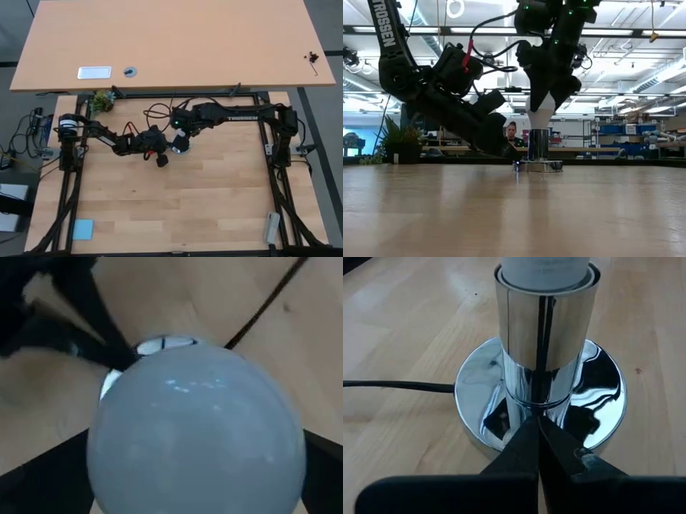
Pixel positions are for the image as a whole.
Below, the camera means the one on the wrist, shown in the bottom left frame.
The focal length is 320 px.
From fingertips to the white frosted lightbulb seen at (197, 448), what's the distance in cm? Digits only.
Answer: 3.3
